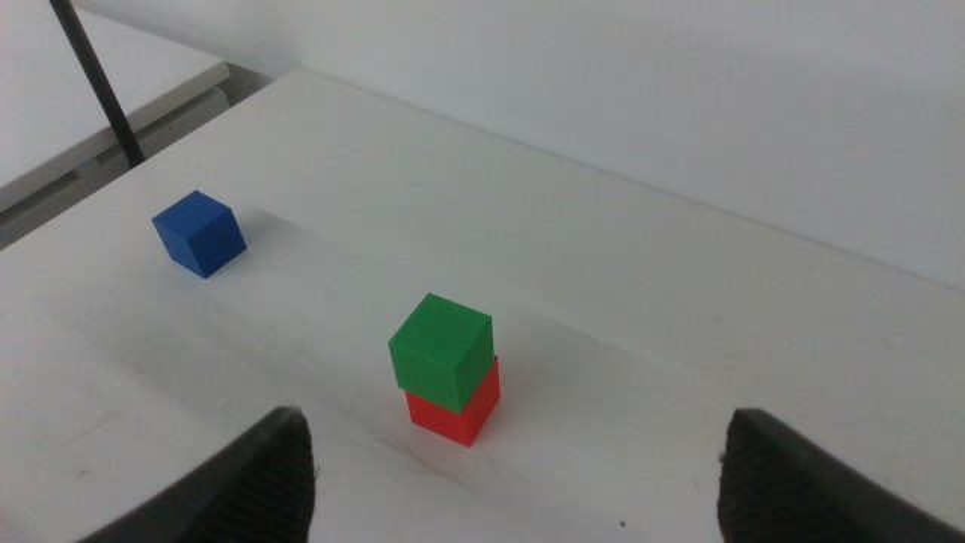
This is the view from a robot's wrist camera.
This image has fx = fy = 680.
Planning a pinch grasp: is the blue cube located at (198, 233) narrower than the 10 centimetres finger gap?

Yes.

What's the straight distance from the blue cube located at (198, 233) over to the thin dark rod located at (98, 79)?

Around 28.0 centimetres.

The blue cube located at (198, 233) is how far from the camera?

Around 59.0 centimetres.

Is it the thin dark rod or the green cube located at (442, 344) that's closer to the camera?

The green cube.

